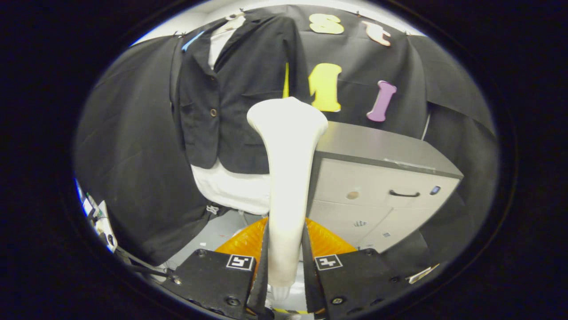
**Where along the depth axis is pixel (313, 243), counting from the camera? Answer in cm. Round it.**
9 cm

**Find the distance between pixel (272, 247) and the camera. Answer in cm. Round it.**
10 cm

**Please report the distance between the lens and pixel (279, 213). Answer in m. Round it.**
0.12 m

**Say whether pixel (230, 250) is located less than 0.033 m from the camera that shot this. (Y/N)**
N

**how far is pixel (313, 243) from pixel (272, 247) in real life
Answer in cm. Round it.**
4 cm

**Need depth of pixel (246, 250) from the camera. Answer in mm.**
78 mm

